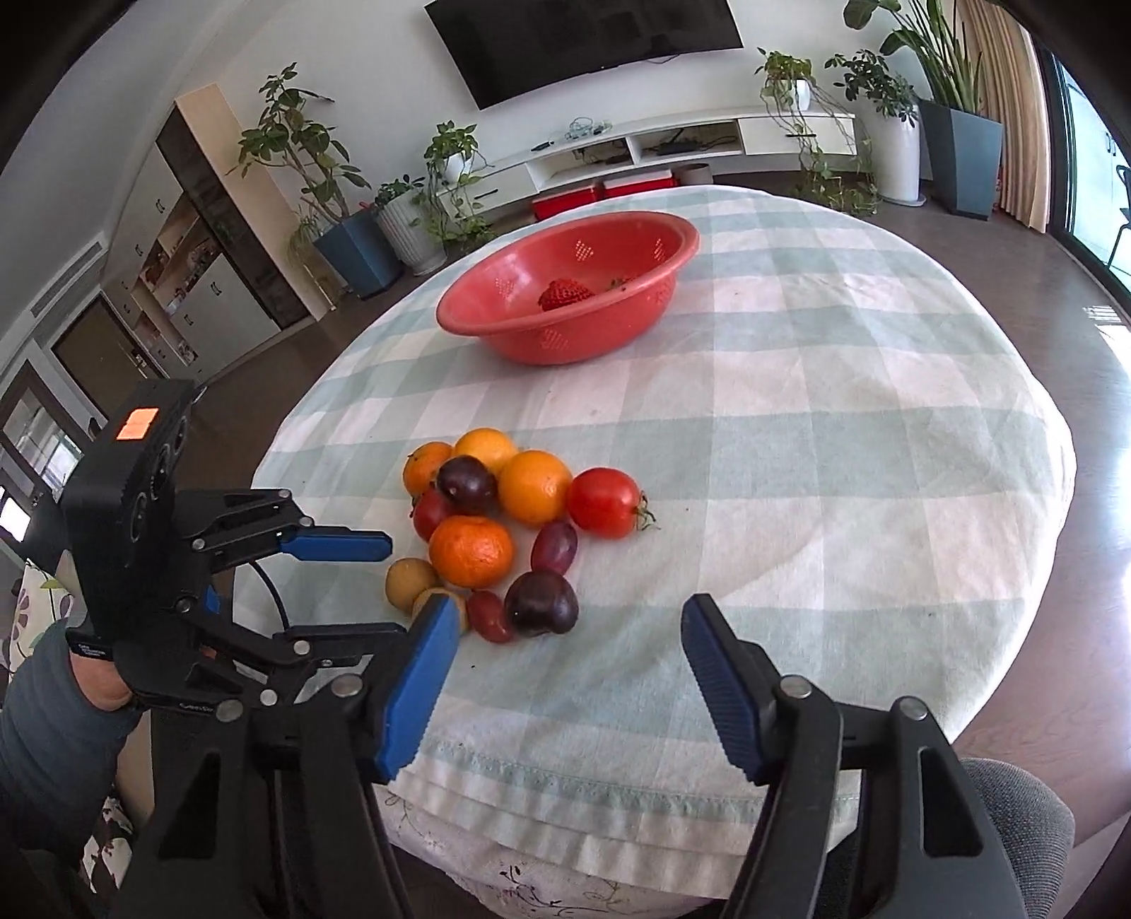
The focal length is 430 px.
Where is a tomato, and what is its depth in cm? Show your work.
Pixel: (606, 502)
Endpoints: (592, 469), (620, 537)
Apparent size = √((620 − 592)² + (537 − 469)²) = 74 px
True size ≈ 3.2 cm
Distance = focal length × true size / apparent size = 430 × 3.2 / 74 = 18.6 cm
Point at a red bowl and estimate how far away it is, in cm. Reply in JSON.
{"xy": [626, 256], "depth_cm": 32.8}
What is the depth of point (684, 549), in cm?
18.2
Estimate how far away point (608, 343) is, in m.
0.262
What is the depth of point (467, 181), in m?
1.672
